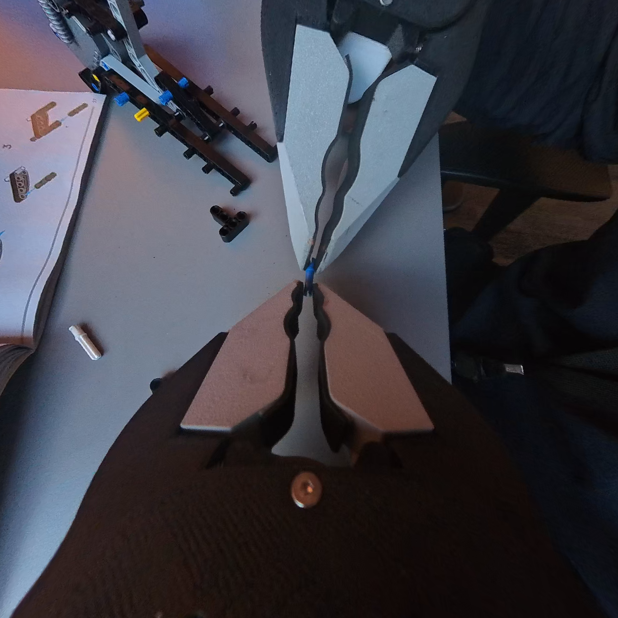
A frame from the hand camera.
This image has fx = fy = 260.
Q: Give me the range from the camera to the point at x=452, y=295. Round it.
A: approximately 32 cm
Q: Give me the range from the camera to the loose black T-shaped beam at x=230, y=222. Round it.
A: approximately 17 cm
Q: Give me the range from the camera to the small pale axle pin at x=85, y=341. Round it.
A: approximately 15 cm
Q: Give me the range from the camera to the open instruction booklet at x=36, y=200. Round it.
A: approximately 17 cm
